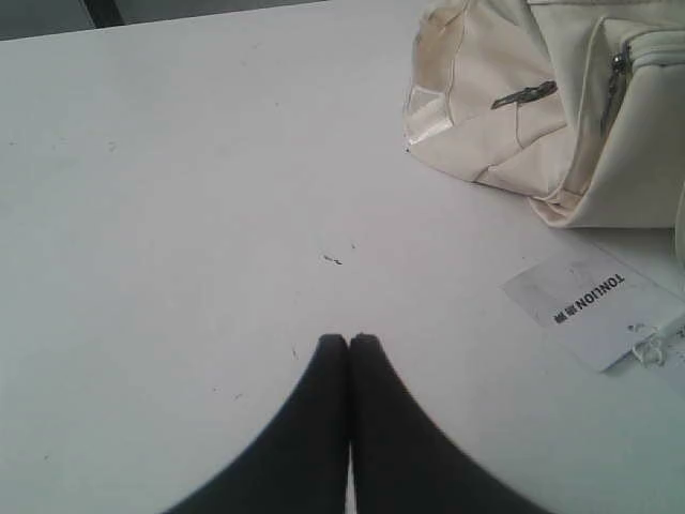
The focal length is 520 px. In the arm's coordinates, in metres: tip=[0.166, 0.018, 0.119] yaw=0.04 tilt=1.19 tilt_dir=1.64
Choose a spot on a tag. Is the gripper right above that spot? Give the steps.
Tag: at (593, 311)
Spot straight below the gripper: below the image
Offset right in the image ≈ 0.119 m
Offset up in the image ≈ 0.107 m
Image right, in the arm's axes = (cos(yaw), sin(yaw)) = (cos(0.04), sin(0.04)) = (0.999, 0.040)
Image up, in the arm's axes = (-sin(yaw), cos(yaw)) = (-0.040, 0.999)
Move = offset right × image right + offset up × image up = 0.119 × (0.999, 0.040) + 0.107 × (-0.040, 0.999) = (0.115, 0.112) m
Target = tip + move = (0.166, 0.018) + (0.115, 0.112) = (0.281, 0.130) m
Length of the move = √(0.115² + 0.112²) = 0.161 m
Lined up (within 0.02 m)? 0.161 ≥ 0.02, so no
